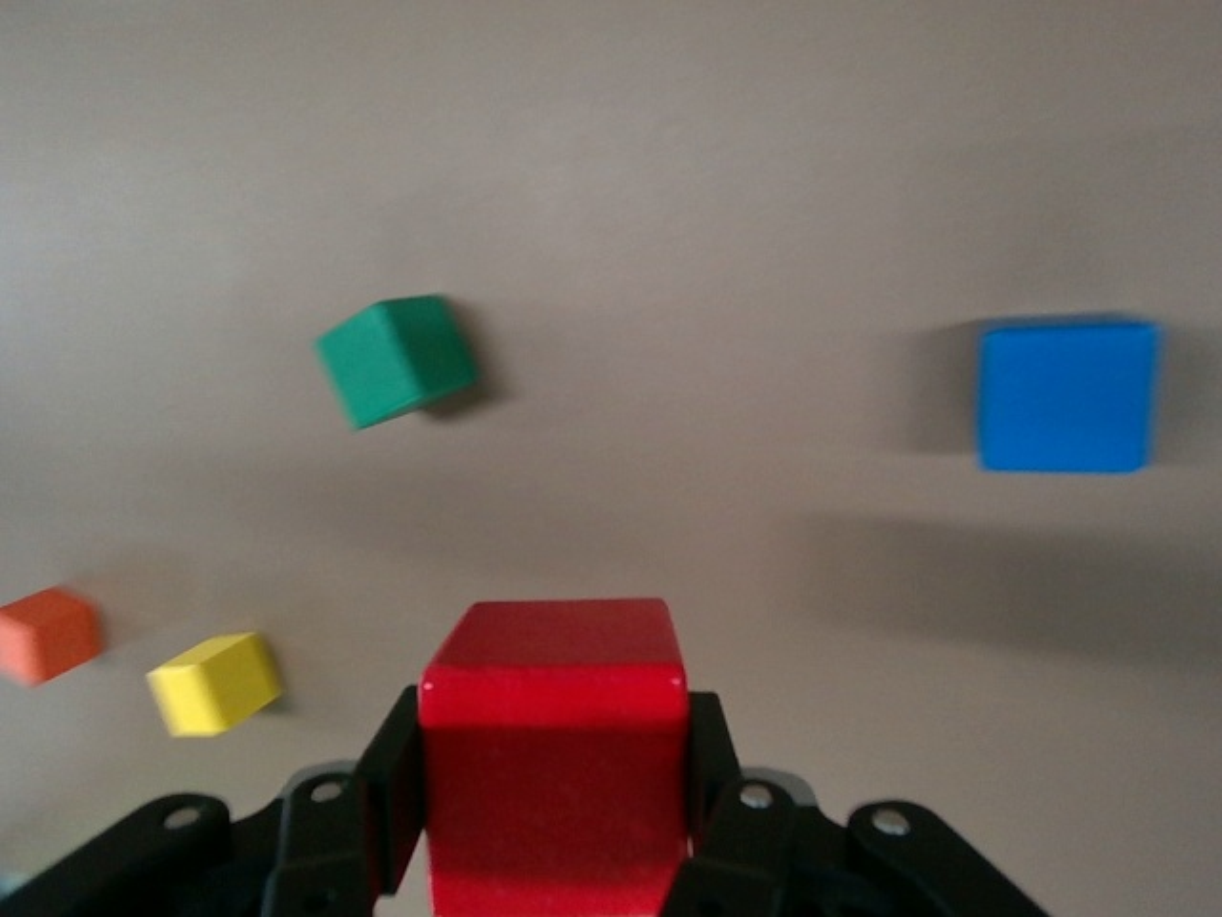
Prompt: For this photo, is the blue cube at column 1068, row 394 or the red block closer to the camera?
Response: The red block.

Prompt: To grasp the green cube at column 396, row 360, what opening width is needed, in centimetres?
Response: Approximately 7.0 centimetres.

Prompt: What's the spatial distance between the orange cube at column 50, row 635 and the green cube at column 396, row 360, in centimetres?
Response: Approximately 43.5 centimetres.

